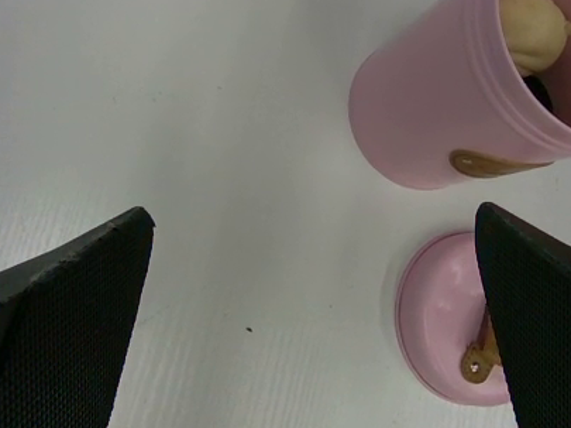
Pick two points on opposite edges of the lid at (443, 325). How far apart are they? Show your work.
Physical span ≈ 9.7 cm
Endpoints: (427, 246), (461, 405)
Span in the image = √((461 - 427)² + (405 - 246)²) = 163 px
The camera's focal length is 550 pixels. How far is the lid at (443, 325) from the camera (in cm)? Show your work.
Distance from the camera = focal length × physical span / span in the image = 550 × 9.7 / 163 = 32.7 cm
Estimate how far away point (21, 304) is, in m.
0.085
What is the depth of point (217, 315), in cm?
31.5
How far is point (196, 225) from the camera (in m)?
0.322
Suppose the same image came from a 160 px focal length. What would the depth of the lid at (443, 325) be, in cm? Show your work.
Distance from the camera = focal length × physical span / span in the image = 160 × 9.7 / 163 = 9.5 cm
